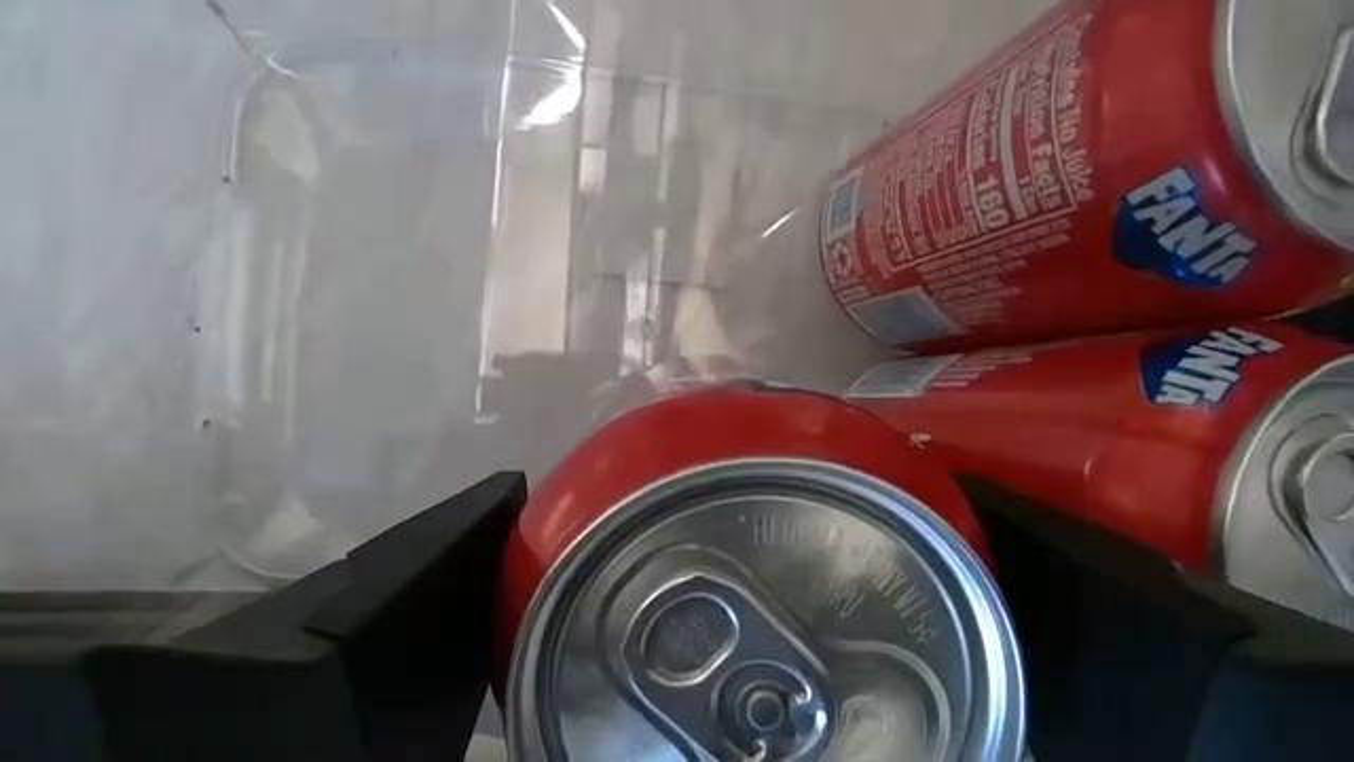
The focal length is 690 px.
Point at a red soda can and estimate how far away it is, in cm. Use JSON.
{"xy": [754, 617], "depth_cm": 7.4}
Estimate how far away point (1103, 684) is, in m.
0.071
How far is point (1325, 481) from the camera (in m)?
0.095
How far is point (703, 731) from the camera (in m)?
0.074
